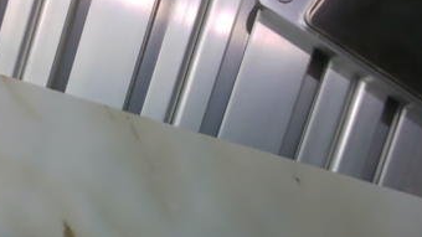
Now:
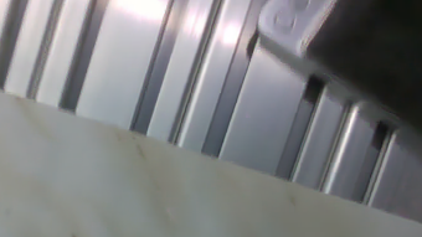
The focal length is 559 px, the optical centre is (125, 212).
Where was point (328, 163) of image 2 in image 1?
[334, 140]
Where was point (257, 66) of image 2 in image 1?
[257, 40]
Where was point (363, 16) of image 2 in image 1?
out of view
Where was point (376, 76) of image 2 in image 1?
[384, 45]
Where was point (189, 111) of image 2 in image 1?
[185, 88]
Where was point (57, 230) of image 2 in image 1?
[47, 216]
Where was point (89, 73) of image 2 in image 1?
[80, 50]
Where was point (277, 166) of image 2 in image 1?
[280, 145]
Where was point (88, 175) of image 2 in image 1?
[79, 157]
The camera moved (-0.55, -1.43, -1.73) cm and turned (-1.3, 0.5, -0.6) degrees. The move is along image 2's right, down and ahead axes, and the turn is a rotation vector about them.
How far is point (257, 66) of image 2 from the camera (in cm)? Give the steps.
Match in image 1: (257, 40)
Lens distortion: small
Without the rotation = (257, 40) rotated by (1.3, -0.5, 0.6) degrees = (255, 28)
Shift in y = 28 - 66 = -38 px
Pixels from centre = 28 - 212 = -184 px
Depth = (focal length × move down - pixels from centre × move ahead) / shift = (559 × (-1.43) - (-184) × (-1.73)) / (-38) = (-799.37 - 318.32) / (-38) = -1117.69 / (-38) = 29.4 cm
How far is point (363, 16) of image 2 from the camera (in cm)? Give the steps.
Match in image 1: out of view, so can't triangulate
Estimated depth ≈ 26.8 cm
